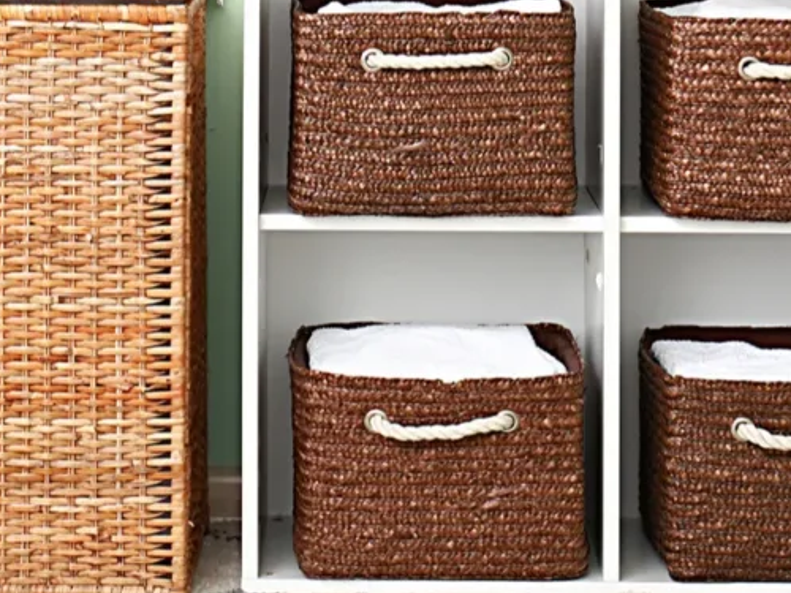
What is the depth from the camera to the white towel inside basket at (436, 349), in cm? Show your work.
Edges: (305, 350), (552, 355)
Real size across the line of sight ≈ 28.2 cm
Apparent size = √((552 − 305)² + (355 − 350)²) = 247 px
Focal length ≈ 1890 px
Depth = focal length × real size / apparent size = 1890 × 28.2 / 247 = 215.8 cm
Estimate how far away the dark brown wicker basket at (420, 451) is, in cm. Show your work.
Edges: (292, 451), (586, 451)
Real size across the line of sight ≈ 32.0 cm
Apparent size = 586 − 292 = 294 px
Depth = focal length × real size / apparent size = 1890 × 32.0 / 294 = 205.7 cm
